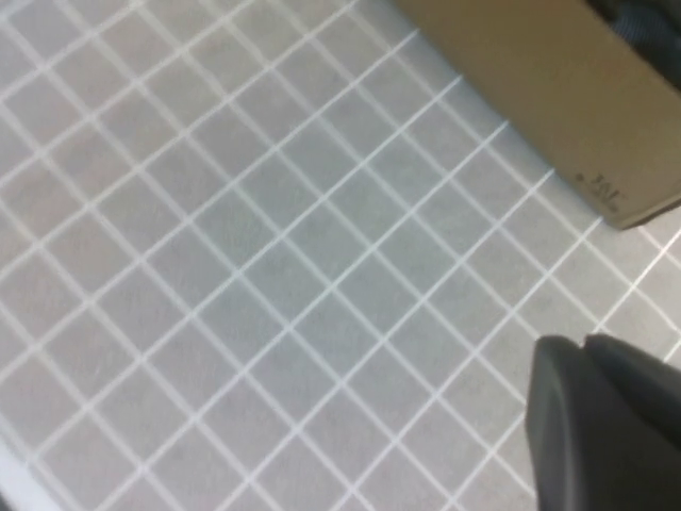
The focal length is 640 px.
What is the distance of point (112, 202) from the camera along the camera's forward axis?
0.417 metres

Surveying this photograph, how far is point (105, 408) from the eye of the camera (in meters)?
0.381

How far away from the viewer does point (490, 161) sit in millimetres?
465

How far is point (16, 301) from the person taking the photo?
0.391m

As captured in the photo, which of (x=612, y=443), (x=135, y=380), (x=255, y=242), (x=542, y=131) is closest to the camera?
(x=612, y=443)

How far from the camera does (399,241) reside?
1.437ft

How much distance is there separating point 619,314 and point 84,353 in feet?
1.156

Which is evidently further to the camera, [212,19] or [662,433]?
[212,19]

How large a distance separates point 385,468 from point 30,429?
21.0cm

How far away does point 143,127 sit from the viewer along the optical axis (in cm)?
43.5

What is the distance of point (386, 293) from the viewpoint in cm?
42.6

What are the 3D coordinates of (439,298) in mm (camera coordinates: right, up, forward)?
(73, -24, 430)

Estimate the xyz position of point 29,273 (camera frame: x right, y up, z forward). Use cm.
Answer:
(-18.6, -0.6, 39.7)

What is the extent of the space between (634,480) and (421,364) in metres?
0.369

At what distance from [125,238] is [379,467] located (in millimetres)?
215

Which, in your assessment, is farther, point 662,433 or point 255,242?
point 255,242

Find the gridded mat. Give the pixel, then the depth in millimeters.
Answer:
[267,267], 420 millimeters

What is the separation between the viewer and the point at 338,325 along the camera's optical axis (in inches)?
16.35
